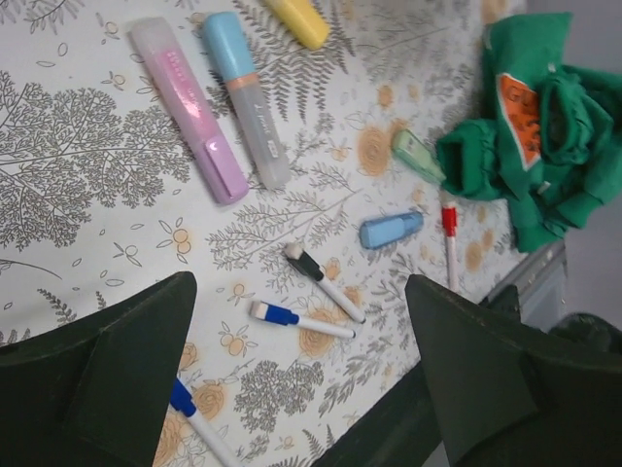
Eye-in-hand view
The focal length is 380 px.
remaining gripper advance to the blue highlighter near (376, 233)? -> 142mm.
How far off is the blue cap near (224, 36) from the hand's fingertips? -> 177mm.
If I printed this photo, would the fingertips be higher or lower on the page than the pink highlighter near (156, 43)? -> Lower.
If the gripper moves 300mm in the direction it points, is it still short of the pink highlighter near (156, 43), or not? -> No.
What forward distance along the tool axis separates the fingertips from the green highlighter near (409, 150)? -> 217mm.
